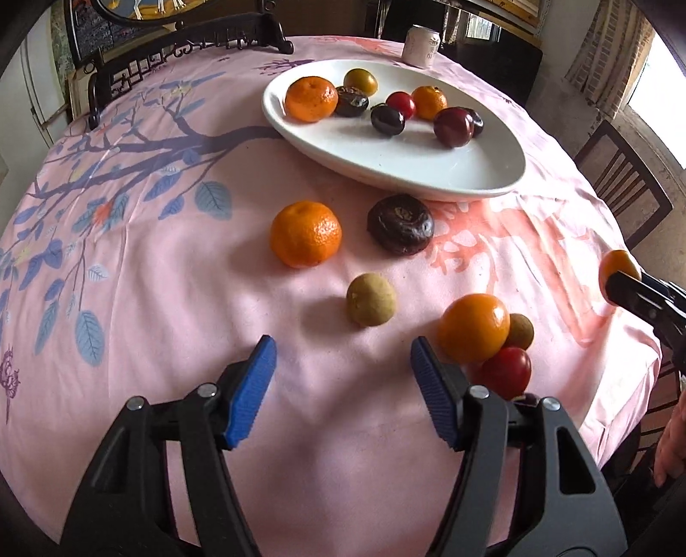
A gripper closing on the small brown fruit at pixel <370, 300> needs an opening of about 24 mm.
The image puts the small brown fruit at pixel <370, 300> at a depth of 119 mm.
